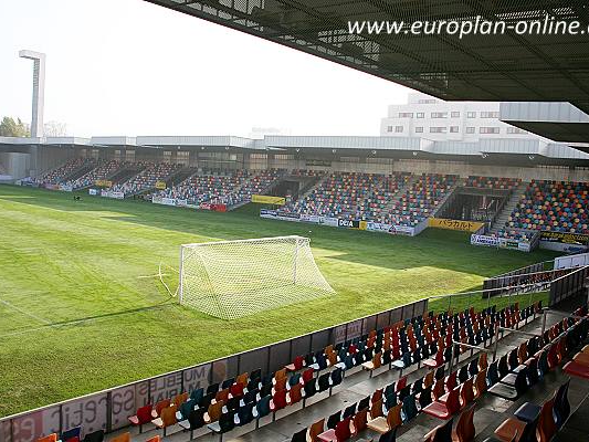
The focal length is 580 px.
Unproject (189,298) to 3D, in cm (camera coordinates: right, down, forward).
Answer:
(-390, 289, 2153)

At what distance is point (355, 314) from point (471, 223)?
28960 mm

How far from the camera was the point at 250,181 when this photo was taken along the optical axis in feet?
218

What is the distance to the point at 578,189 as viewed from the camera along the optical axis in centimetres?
4705

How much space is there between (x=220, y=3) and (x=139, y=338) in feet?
34.2

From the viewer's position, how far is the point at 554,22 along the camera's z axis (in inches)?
403

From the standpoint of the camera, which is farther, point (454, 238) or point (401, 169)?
point (401, 169)

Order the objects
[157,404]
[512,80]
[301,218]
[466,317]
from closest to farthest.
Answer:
[157,404], [512,80], [466,317], [301,218]

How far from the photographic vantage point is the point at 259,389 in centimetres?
1161

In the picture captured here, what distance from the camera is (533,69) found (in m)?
13.6

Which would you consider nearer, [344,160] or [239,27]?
[239,27]

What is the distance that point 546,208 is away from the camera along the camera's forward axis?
46.3 metres

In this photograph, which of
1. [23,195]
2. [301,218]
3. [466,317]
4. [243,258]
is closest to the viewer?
[466,317]

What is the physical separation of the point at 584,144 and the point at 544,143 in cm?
1071

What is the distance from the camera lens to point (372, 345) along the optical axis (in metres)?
15.0

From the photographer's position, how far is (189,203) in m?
63.1

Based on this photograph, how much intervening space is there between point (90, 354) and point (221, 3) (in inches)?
391

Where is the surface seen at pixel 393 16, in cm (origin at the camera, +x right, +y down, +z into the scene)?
(181, -374, 1060)

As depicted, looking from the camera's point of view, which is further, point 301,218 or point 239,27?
point 301,218

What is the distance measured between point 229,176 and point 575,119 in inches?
2035

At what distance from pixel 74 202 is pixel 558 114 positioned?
49.4 metres

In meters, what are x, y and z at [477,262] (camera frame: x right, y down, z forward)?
(10.87, 2.46, 34.46)

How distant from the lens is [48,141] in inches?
3097
